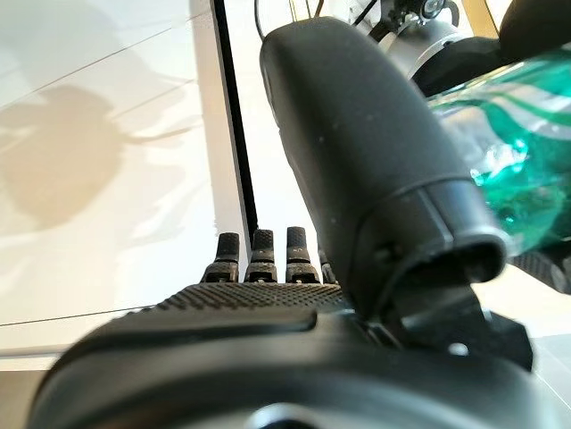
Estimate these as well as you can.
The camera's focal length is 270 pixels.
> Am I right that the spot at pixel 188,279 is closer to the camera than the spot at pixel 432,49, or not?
no
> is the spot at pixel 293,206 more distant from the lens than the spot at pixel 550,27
yes
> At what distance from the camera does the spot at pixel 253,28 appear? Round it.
36 cm
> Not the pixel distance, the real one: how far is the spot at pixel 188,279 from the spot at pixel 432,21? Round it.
36 cm
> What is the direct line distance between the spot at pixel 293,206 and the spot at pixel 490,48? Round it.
21 cm
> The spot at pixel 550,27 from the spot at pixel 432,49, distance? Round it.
7 cm
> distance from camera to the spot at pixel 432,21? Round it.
16 cm
